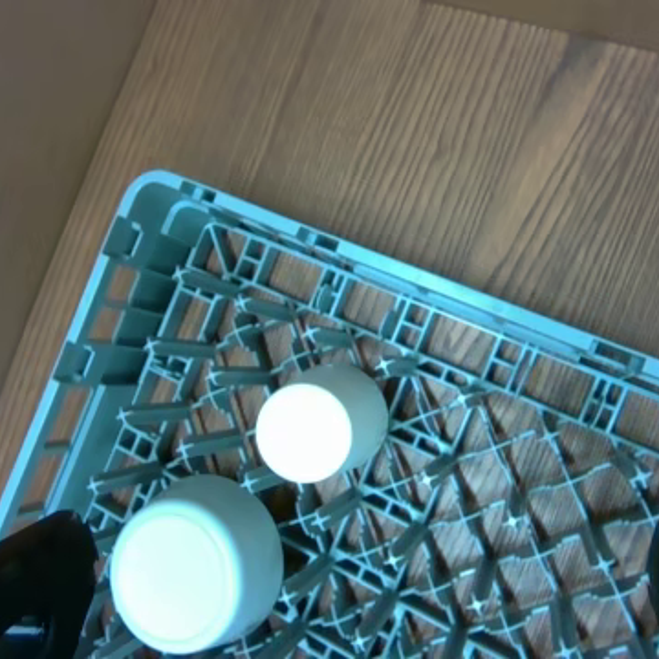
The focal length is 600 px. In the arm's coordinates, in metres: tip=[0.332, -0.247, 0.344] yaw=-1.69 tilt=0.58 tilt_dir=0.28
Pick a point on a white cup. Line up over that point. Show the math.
White cup: at (198, 546)
Going straight down, the gripper lands at: (488, 422)
Gap right in the image ≈ -0.179 m
Gap up in the image ≈ -0.079 m
Image right, in the arm's axes = (cos(yaw), sin(yaw)) = (cos(-1.69), sin(-1.69)) = (-0.119, -0.993)
Image up, in the arm's axes = (-sin(yaw), cos(yaw)) = (0.993, -0.119)
Move = gap right × image right + gap up × image up = -0.179 × (-0.119, -0.993) + (-0.079) × (0.993, -0.119) = (-0.057, 0.187) m
New position = tip + move = (0.332, -0.247) + (-0.057, 0.187) = (0.275, -0.060) m
Length of the move = √((-0.057)² + 0.187²) = 0.195 m
Lined up already (within 0.02 m)? 0.195 ≥ 0.02, so no
